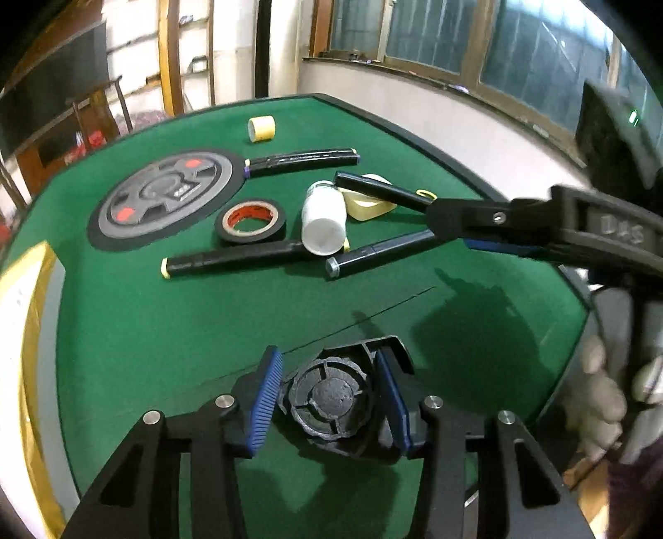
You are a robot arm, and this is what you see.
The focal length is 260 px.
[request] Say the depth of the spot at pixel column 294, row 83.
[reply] I'd estimate 146.0 centimeters.
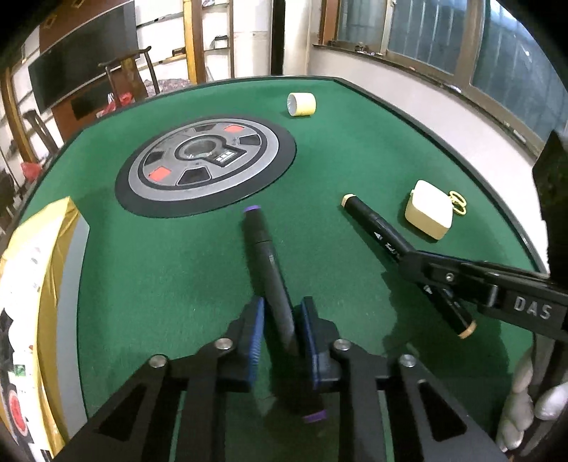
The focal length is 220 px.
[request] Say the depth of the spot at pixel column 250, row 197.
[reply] I'd estimate 18.5 centimeters.
